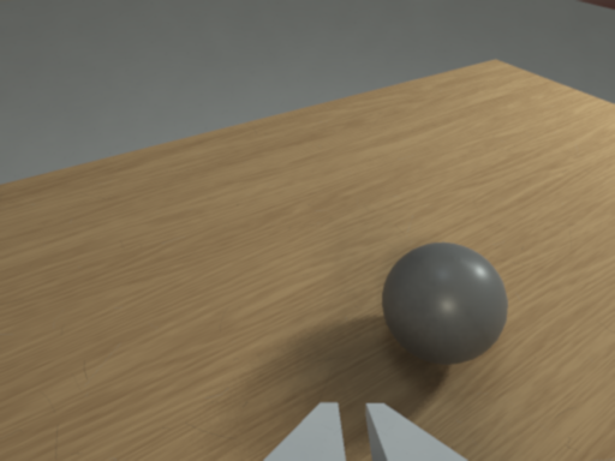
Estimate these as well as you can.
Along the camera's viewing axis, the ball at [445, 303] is 232 millimeters out.
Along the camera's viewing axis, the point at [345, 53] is 2768 millimeters out.
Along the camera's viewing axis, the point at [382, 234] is 369 millimeters out.
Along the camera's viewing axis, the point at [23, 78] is 2307 millimeters out.
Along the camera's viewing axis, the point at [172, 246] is 350 millimeters out.
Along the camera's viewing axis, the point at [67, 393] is 253 millimeters out.
